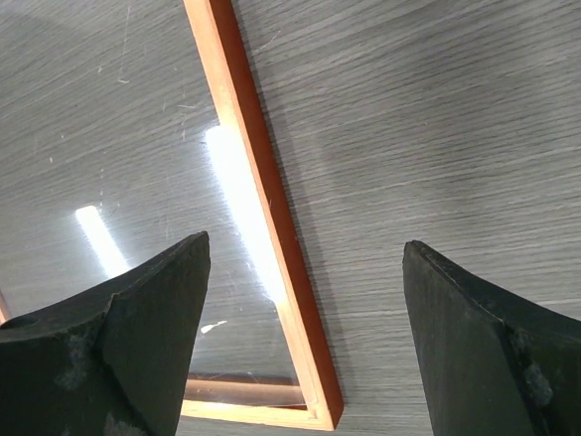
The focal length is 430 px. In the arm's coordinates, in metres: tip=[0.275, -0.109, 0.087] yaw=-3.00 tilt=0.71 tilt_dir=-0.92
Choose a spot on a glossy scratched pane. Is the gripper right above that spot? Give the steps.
Glossy scratched pane: at (44, 53)
Where the gripper would land: (365, 192)
Gap right in the picture: about -0.218 m
Gap up in the picture: about 0.071 m
Picture right, in the arm's axes = (cos(yaw), sin(yaw)) = (cos(-3.00), sin(-3.00)) = (-0.990, -0.141)
Picture up, in the arm's axes = (-sin(yaw), cos(yaw)) = (0.141, -0.990)
Move = gap right * picture right + gap up * picture up = -0.218 * (-0.990, -0.141) + 0.071 * (0.141, -0.990) = (0.226, -0.040) m
Goal = tip + move = (0.275, -0.109) + (0.226, -0.040) = (0.501, -0.149) m
Distance to move = sqrt(0.226^2 + (-0.040)^2) = 0.230 m
Lined up (within 0.02 m)? 0.230 >= 0.02, so no
